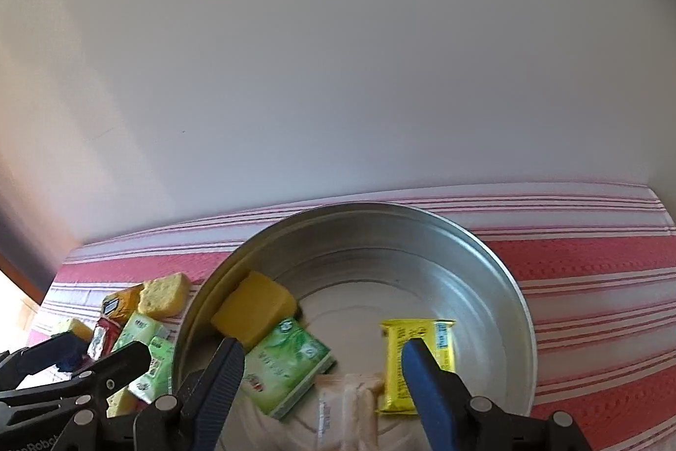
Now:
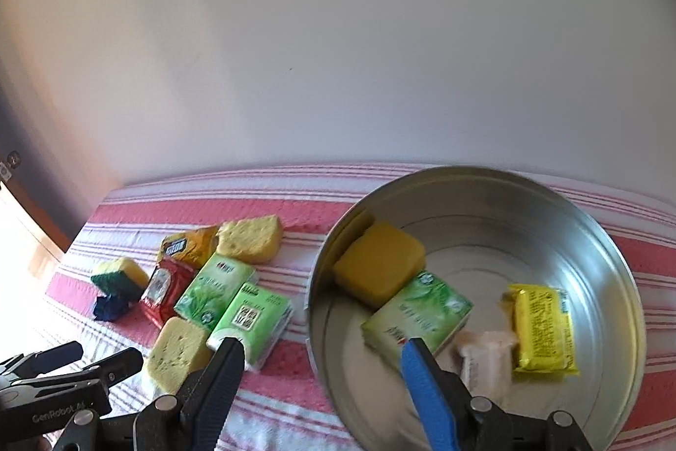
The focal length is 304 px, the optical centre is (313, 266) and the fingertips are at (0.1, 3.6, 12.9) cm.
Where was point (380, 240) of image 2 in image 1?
[251, 290]
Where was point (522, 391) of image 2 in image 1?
[389, 432]
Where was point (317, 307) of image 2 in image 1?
[199, 357]
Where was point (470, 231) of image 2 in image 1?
[349, 267]
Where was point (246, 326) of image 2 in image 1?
[152, 374]
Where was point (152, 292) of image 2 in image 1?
[94, 347]
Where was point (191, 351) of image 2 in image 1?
[117, 396]
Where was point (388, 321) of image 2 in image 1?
[249, 368]
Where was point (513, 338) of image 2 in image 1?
[377, 378]
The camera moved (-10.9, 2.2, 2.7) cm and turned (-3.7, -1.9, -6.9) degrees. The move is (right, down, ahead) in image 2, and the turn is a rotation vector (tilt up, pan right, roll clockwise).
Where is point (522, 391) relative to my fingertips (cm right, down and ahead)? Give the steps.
Same point in image 1: (389, 432)
Lens distortion: too large to triangulate
Depth ≈ 17.8 cm
Right of the camera ≈ 16.1 cm
Down from the camera ≈ 9.6 cm
From the fingertips = (right, down, depth) - fingertips = (16.1, 9.6, 17.8) - (0.1, 3.6, 12.9) = (16.0, 6.0, 4.9) cm
Is that point where the fingertips would close? no
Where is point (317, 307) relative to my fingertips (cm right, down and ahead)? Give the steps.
Same point in image 1: (199, 357)
Lens distortion: too large to triangulate
Depth ≈ 22.3 cm
Right of the camera = (x - centre x) × depth / focal length = (317 - 313) × 22.3 / 304 = 0.3 cm
Down from the camera = (y - centre y) × depth / focal length = (307 - 266) × 22.3 / 304 = 3.0 cm
From the fingertips = (right, down, depth) - fingertips = (0.3, 3.0, 22.3) - (0.1, 3.6, 12.9) = (0.2, -0.6, 9.4) cm
Is that point where the fingertips would close? no
